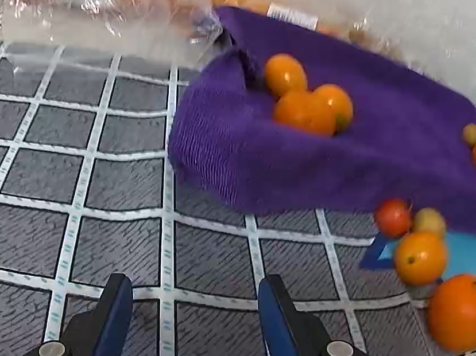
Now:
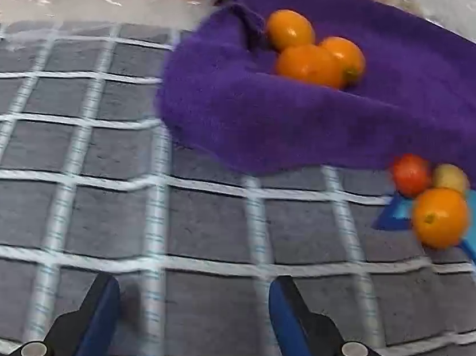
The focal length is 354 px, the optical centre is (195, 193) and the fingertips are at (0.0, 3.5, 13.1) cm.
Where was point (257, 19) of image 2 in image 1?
[255, 63]
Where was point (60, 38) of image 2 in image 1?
[62, 64]
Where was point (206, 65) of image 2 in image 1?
[213, 109]
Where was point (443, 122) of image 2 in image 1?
[423, 168]
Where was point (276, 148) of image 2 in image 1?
[274, 191]
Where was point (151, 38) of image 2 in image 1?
[152, 74]
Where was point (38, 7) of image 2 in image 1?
[40, 28]
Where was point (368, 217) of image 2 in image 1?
[355, 258]
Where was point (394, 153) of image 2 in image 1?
[379, 197]
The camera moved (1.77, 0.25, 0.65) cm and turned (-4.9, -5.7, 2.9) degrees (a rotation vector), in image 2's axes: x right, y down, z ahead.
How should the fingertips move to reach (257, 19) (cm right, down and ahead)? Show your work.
In image 1: (255, 63)
Lens distortion: too large to triangulate
Depth: about 21.9 cm
Right of the camera: about 4.2 cm
Down from the camera: about -11.9 cm
Offset = (right, down, depth) - fingertips = (4.2, -11.9, 21.9) - (0.0, 3.5, 13.1) = (4.2, -15.4, 8.8) cm
Is that point where the fingertips would close? no
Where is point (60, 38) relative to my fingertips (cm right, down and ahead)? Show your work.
In image 1: (62, 64)
Lens distortion: too large to triangulate
Depth: about 21.4 cm
Right of the camera: about -9.3 cm
Down from the camera: about -10.7 cm
Offset = (right, down, depth) - fingertips = (-9.3, -10.7, 21.4) - (0.0, 3.5, 13.1) = (-9.3, -14.2, 8.3) cm
Is that point where the fingertips would close? no
